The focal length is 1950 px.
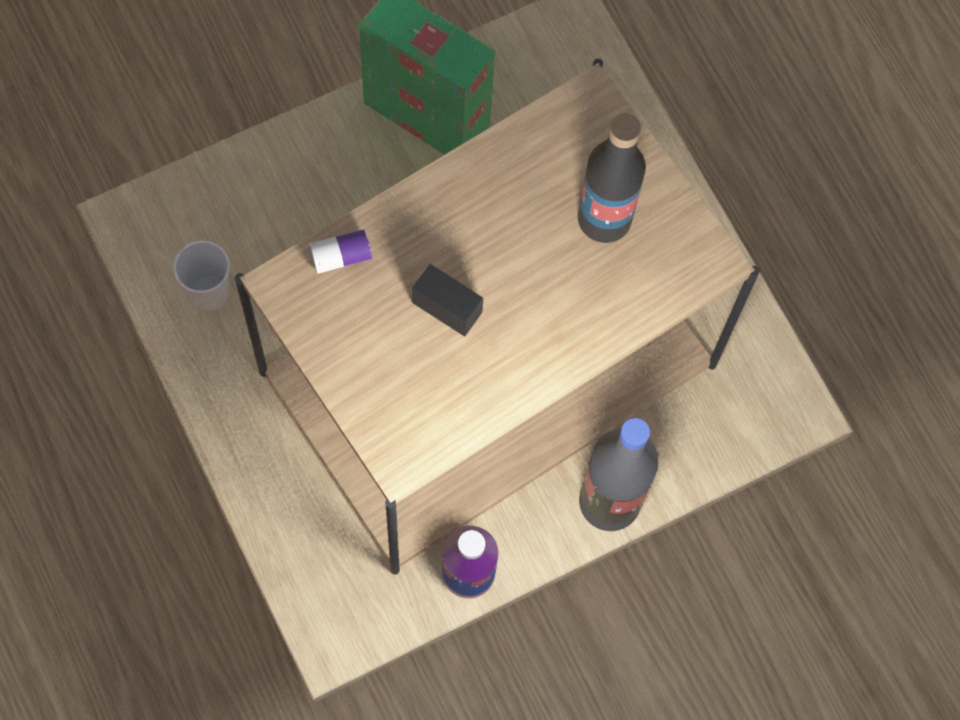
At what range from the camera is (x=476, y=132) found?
2470 mm

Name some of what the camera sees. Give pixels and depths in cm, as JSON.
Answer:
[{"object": "bottle", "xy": [469, 561], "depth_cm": 221.0}]

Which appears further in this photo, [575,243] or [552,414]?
[552,414]

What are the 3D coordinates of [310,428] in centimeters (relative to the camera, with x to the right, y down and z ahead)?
(-20.6, 8.3, 237.3)

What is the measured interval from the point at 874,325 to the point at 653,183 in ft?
3.553

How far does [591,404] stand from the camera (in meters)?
2.392

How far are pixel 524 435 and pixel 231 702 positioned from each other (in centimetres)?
79.8

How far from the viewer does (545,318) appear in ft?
6.864

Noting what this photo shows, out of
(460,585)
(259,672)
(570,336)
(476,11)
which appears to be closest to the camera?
(570,336)

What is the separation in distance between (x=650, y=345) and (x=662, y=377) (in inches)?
1.72

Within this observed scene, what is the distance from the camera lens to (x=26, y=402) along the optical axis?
3046 millimetres

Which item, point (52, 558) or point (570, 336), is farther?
point (52, 558)

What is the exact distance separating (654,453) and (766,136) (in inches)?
46.24

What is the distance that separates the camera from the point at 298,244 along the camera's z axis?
6.927ft

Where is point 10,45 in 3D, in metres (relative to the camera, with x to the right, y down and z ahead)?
(-0.779, -0.522, 3.239)

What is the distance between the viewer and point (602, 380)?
2403 mm

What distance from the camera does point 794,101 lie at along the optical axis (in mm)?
3245

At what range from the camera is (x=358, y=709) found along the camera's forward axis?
2911mm
